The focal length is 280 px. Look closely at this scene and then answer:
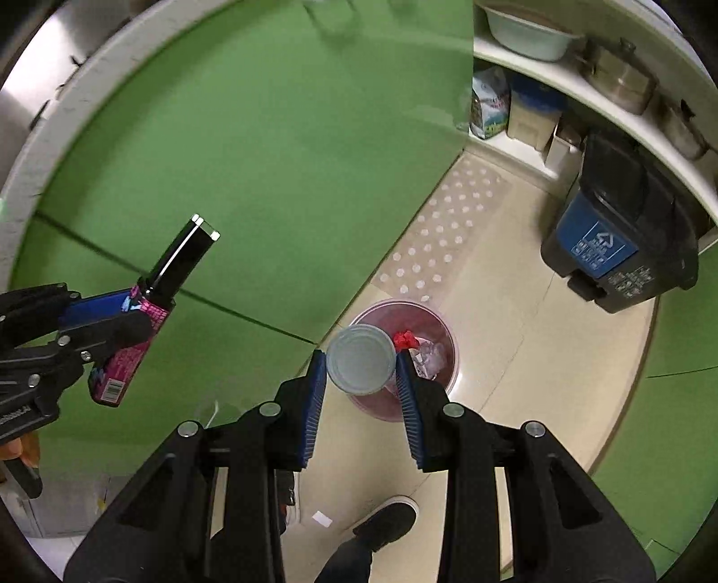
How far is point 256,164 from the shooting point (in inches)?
10.50

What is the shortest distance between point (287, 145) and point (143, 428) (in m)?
0.462

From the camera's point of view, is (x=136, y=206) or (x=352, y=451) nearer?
(x=136, y=206)

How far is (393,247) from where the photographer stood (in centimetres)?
82.4

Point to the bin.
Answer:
[442,328]

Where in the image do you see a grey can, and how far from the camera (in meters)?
[361,366], 0.119 meters

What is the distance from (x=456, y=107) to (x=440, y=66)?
0.202m

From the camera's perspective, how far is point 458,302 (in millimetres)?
732

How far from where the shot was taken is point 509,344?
666mm

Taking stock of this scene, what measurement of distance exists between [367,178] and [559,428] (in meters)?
0.810

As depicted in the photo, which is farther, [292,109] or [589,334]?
[589,334]

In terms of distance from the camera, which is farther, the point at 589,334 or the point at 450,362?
the point at 589,334

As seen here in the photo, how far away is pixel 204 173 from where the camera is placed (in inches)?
8.65

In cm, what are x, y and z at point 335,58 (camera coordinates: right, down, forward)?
(-2.8, -27.9, 24.4)

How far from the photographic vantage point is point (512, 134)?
727 millimetres

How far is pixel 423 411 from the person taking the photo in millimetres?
77

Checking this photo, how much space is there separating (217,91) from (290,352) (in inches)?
21.30

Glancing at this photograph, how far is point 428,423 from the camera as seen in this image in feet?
0.234

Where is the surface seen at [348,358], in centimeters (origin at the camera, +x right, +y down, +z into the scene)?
(-0.5, 3.0, 12.0)
